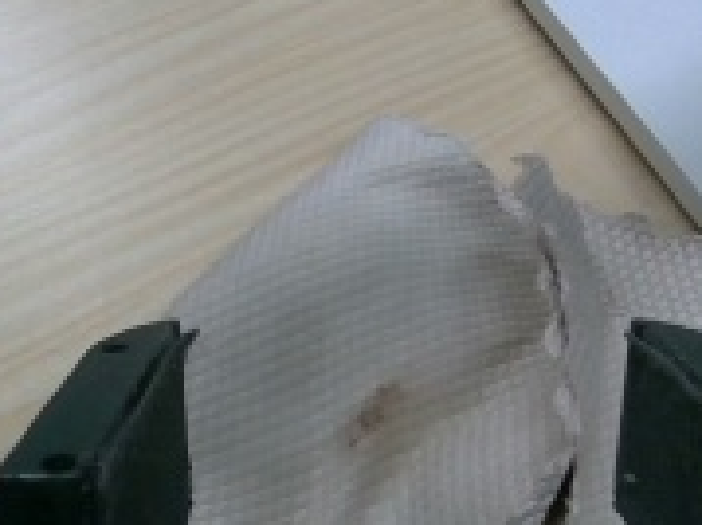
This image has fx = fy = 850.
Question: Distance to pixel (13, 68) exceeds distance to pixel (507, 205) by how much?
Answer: 7.0cm

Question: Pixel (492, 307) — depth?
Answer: 18.0cm

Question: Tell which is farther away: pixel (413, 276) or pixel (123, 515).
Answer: Pixel (413, 276)

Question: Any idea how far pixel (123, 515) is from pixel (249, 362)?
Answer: 9.4cm

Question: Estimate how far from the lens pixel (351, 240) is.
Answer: 18.6cm

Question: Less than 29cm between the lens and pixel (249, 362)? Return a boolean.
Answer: True

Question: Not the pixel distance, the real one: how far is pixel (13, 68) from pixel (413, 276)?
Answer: 15.3cm

